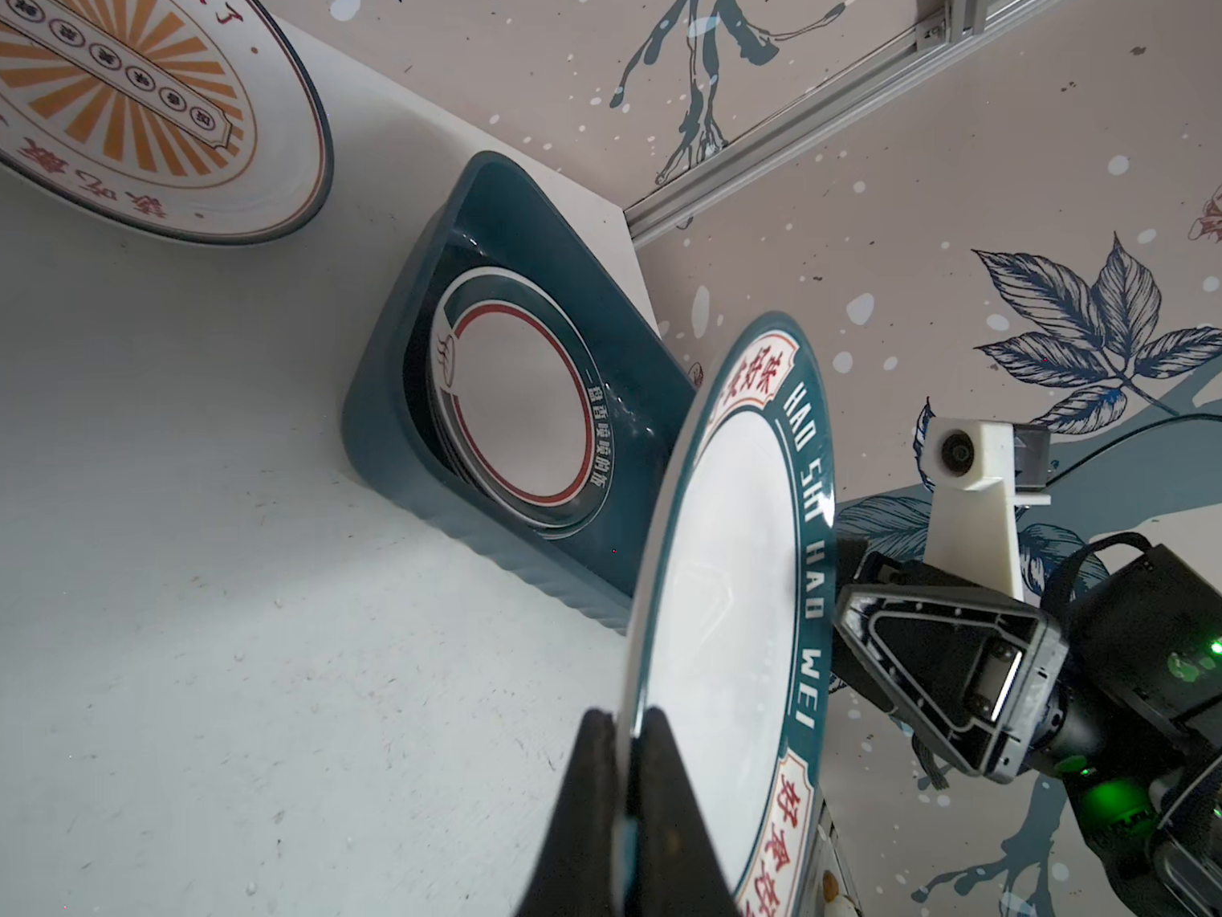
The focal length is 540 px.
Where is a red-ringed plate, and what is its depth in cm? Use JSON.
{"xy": [519, 404], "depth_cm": 38.8}
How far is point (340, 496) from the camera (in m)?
0.283
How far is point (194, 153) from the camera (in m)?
0.267
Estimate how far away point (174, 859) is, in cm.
19.3
